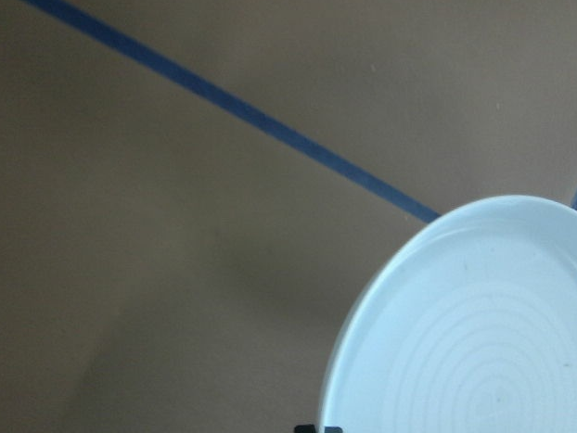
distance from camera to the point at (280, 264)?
That's 26.6 cm.
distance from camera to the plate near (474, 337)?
That's 19.1 cm.
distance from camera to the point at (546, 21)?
That's 29.9 cm.
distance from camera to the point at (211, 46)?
That's 23.8 cm.
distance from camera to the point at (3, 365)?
That's 22.8 cm.
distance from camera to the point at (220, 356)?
That's 26.3 cm.
